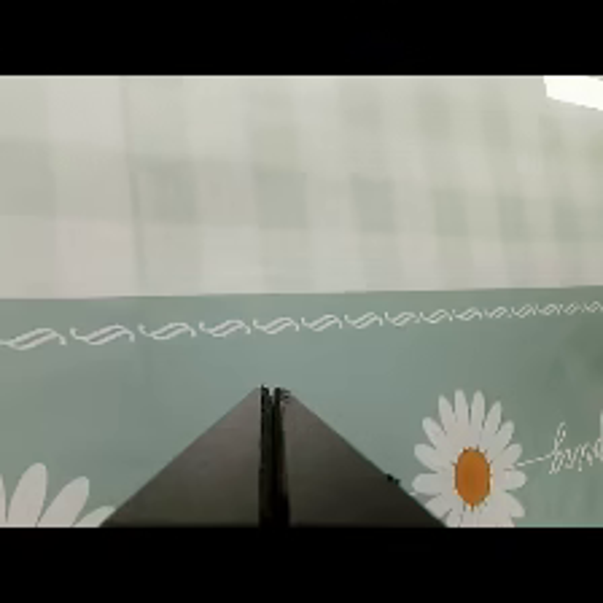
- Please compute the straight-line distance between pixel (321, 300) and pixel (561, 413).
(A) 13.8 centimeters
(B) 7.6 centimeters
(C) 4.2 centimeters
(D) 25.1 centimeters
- (D) 25.1 centimeters
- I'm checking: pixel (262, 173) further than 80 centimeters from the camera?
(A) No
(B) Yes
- (A) No
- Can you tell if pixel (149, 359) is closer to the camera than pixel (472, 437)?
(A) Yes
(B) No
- (A) Yes
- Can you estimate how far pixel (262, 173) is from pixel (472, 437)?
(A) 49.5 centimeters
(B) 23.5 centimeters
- (B) 23.5 centimeters
